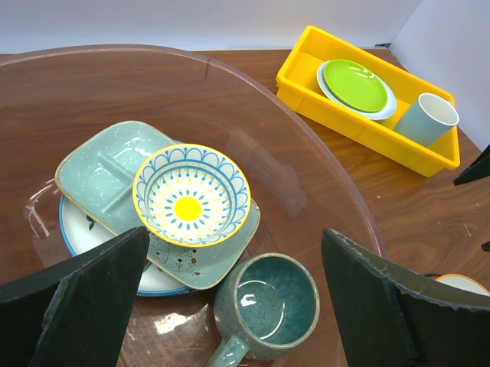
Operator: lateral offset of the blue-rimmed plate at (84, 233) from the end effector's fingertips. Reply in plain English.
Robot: Approximately 161 mm to the left.
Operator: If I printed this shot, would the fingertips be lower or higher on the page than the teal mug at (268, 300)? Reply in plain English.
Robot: The fingertips are higher in the shot.
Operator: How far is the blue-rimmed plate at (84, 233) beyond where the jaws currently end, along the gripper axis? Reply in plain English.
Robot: Approximately 87 mm.
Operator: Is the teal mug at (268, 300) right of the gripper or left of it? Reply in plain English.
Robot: From what I can see, right.
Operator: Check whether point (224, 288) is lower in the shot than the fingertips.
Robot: Yes.
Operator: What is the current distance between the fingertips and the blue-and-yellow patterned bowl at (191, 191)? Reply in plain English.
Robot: Looks like 218 mm.
